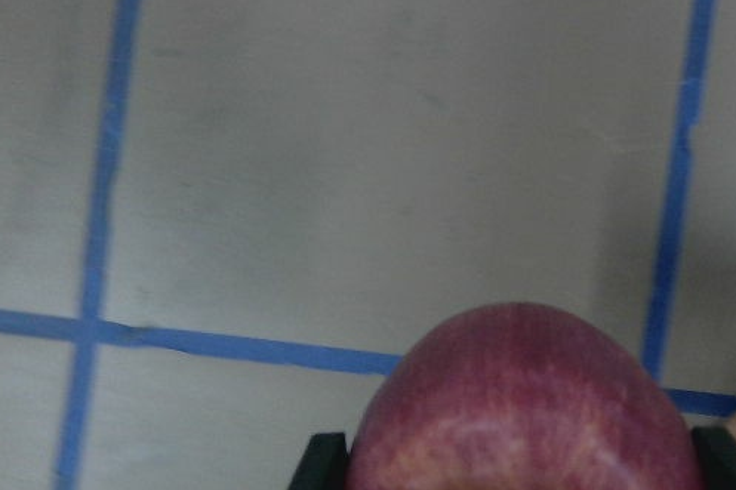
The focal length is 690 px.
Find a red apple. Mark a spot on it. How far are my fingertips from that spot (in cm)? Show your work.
Where the fingertips would meet: pixel (515, 456), depth ≈ 16.0 cm
Red apple: pixel (519, 441), depth ≈ 12.8 cm
Forward = object depth - fingertip depth = 12.8 - 16.0 = -3.2 cm
Right of the fingertips ≈ -0.2 cm
Down from the fingertips ≈ -1.4 cm
Total distance = √(forward² + right² + down²) = √((-3.2)² + (-0.2)² + (-1.4)²) = 3.5 cm
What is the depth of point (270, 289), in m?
0.289
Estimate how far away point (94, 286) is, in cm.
28.6
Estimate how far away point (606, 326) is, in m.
0.295
